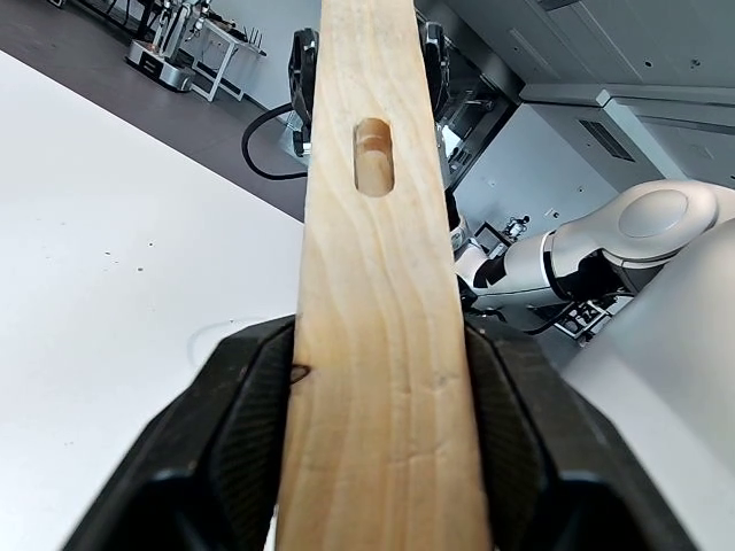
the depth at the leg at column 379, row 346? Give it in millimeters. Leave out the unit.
78
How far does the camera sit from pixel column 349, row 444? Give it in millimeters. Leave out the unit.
69
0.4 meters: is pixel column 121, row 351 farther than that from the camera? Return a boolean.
False
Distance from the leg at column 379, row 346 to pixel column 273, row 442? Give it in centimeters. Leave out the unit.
3.0
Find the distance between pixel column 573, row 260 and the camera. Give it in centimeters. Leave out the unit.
27.9
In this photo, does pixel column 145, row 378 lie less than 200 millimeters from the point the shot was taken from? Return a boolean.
False
